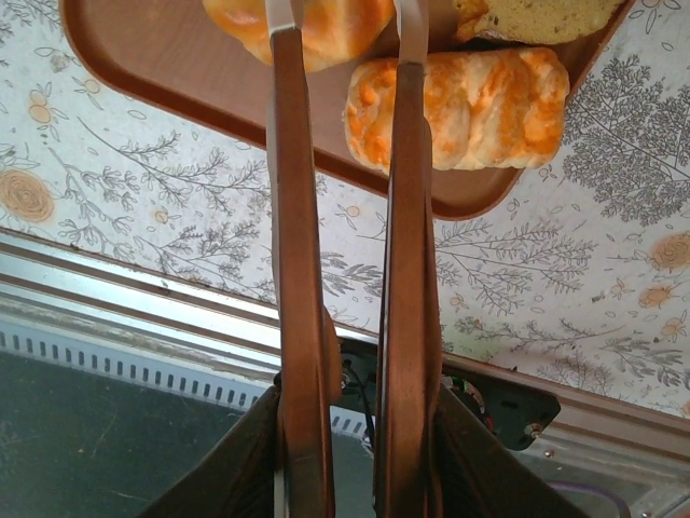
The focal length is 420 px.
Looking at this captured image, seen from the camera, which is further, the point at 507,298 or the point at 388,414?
the point at 507,298

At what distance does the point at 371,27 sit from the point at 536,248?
0.182 metres

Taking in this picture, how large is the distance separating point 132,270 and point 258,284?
9.6 centimetres

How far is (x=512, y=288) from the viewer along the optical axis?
1.017 ft

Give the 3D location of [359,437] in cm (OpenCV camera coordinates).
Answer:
(1.2, 16.9, 40.6)

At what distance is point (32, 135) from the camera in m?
0.267

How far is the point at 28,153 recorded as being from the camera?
273mm

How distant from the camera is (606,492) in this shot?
0.432 m

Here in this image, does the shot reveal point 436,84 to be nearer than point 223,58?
Yes

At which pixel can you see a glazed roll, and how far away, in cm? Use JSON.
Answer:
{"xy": [474, 108], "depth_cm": 20.4}

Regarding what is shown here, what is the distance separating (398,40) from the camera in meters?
0.223

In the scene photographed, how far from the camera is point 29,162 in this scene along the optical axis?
0.907 feet

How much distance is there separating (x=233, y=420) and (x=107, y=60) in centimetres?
31.1

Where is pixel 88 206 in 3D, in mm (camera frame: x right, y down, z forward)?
(-181, -39, 292)

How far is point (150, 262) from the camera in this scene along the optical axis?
1.030 ft

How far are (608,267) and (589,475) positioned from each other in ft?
0.816

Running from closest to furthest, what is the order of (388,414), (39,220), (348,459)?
1. (388,414)
2. (39,220)
3. (348,459)

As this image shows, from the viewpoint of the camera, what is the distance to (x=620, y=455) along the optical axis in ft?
1.310
